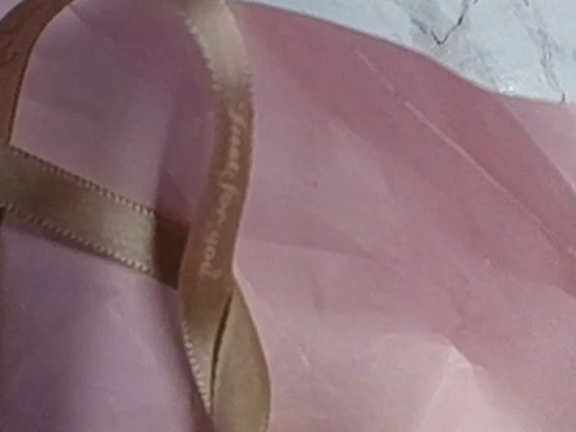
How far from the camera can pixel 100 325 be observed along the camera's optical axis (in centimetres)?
9.1

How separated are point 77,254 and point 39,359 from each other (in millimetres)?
22

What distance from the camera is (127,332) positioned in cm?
9.1

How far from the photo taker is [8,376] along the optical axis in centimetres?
9.2

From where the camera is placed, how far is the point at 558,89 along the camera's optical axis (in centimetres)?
13.8

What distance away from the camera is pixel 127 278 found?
0.092 meters

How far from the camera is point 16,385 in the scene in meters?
0.091

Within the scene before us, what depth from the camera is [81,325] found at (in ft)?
0.299

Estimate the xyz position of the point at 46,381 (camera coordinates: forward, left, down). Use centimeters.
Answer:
(9.1, 4.7, 3.2)

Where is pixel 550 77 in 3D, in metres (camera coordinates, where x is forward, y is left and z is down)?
(0.139, -0.077, -0.041)

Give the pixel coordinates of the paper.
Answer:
(431,315)

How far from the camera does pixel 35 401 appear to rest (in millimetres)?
91

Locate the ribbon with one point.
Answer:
(64, 198)
